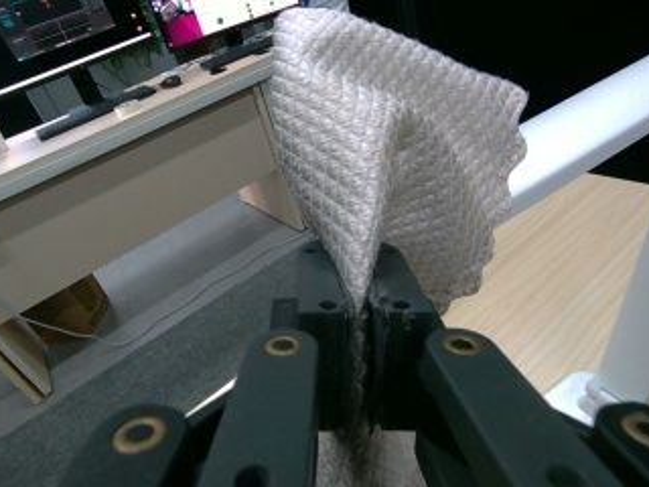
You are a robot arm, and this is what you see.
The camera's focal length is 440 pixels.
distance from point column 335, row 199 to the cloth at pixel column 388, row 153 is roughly 1.5 cm
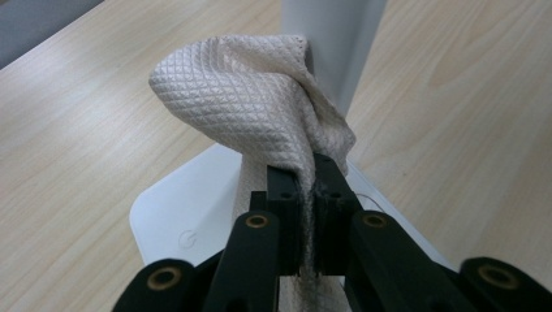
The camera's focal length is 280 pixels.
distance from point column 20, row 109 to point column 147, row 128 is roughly 13.5 cm
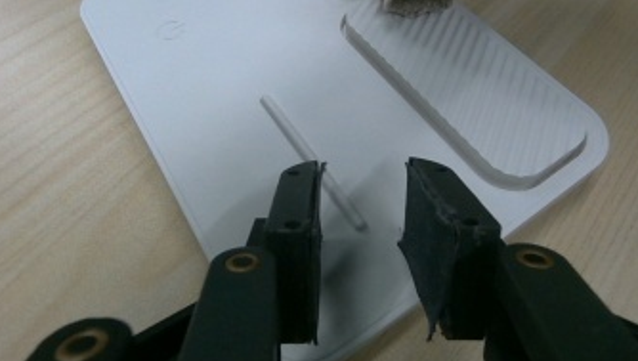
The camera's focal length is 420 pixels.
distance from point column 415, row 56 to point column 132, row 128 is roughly 10.3 cm
